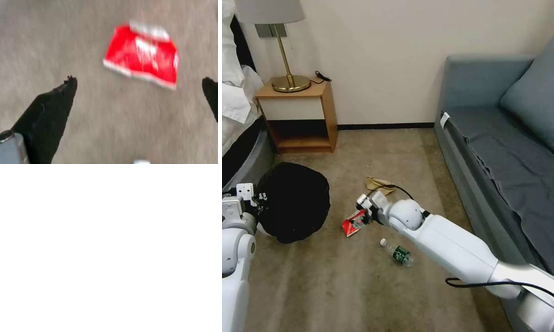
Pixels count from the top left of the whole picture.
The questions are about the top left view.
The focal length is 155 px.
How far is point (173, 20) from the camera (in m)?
0.404
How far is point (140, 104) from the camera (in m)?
0.332
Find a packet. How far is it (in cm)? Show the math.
Pixel: (141, 53)
Edge pixels: (110, 41), (178, 62)
Size in pixels = sqrt((178 - 110)^2 + (62 - 41)^2) = 71 px
Real size ≈ 15.4 cm
Depth = focal length * real size / size in pixels = 155 * 15.4 / 71 = 33.6 cm
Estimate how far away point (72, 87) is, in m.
0.116
